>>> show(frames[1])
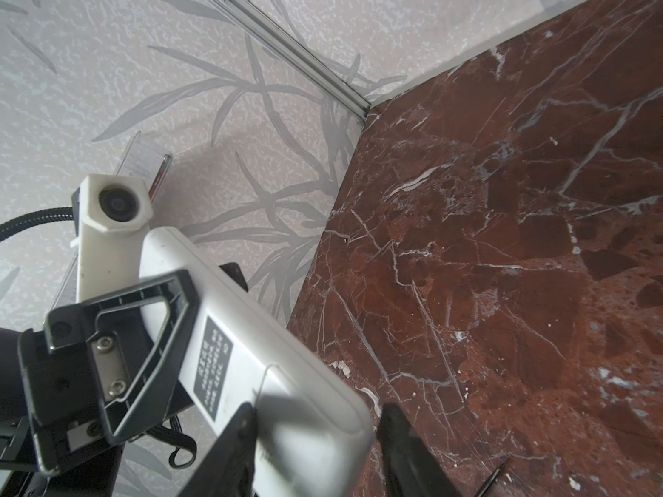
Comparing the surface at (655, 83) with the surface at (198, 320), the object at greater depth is the surface at (655, 83).
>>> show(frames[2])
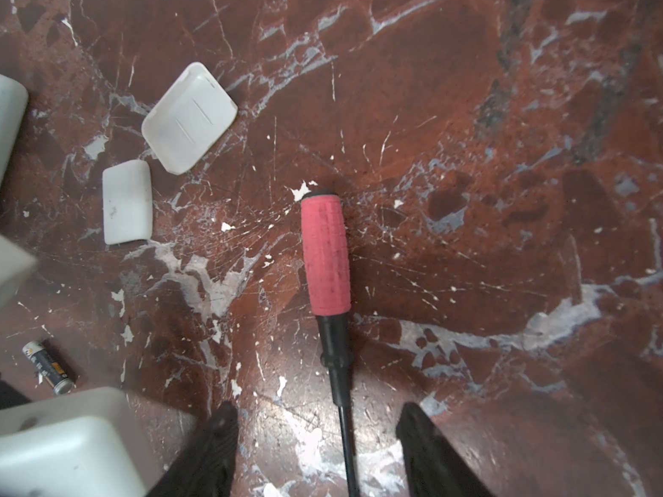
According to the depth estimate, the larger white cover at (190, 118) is 17.1 cm from the camera.
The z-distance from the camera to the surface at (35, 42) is 21.3 cm.
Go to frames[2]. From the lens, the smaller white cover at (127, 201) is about 17.8 cm away.
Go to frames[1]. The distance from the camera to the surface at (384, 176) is 51.8 cm.
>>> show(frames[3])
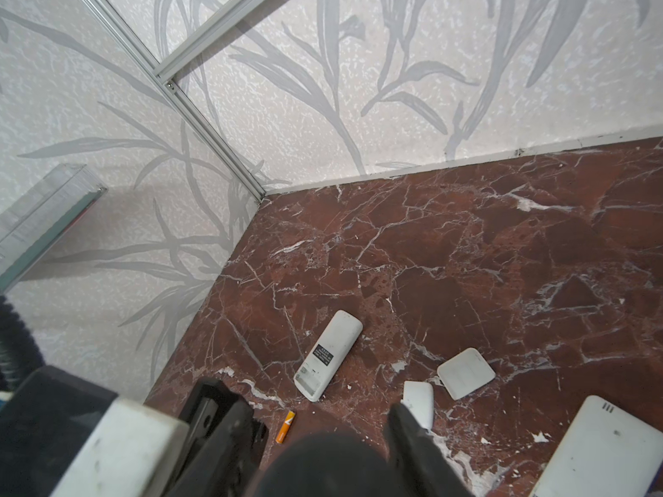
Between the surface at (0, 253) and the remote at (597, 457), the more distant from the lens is the surface at (0, 253).
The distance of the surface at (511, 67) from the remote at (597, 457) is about 46.7 cm.
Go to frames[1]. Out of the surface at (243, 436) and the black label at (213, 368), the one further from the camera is the black label at (213, 368).
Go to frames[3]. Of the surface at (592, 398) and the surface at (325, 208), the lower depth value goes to the surface at (592, 398).
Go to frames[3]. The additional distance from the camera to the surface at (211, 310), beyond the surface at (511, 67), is 24.0 cm.
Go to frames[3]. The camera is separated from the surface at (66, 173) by 56.5 cm.
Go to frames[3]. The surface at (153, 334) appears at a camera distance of 71.8 cm.
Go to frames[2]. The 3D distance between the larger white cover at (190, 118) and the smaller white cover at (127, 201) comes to 6.5 cm.
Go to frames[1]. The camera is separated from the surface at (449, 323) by 31.6 cm.
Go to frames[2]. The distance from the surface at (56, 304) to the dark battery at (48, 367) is 4.0 cm.
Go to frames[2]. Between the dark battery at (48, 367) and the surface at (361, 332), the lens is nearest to the surface at (361, 332).
